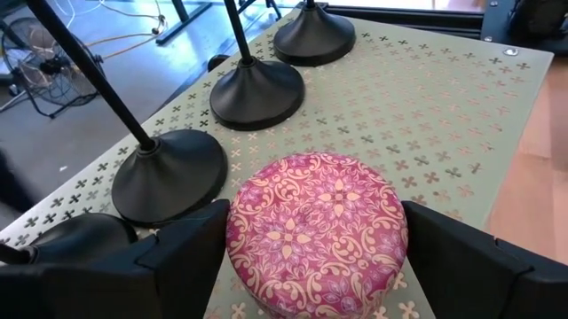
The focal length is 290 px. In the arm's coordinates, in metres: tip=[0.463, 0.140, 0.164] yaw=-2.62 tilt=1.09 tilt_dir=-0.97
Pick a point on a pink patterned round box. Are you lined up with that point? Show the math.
Pink patterned round box: pixel (315, 231)
Spot straight below the gripper: (313, 212)
Error right in the image ~ 0.001 m
Error up in the image ~ -0.017 m
Image right, in the arm's axes = (cos(yaw), sin(yaw)) = (cos(-2.62), sin(-2.62)) = (-0.867, -0.498)
Image up, in the arm's axes = (-sin(yaw), cos(yaw)) = (0.498, -0.867)
Move = error right * image right + error up * image up = 0.001 * (-0.867, -0.498) + (-0.017) * (0.498, -0.867) = (-0.009, 0.014) m
New position = tip + move = (0.463, 0.140) + (-0.009, 0.014) = (0.454, 0.154) m
Length of the move = sqrt((-0.009)**2 + 0.014**2) = 0.017 m
Lined up (within 0.02 m)? 0.017 < 0.02, so yes
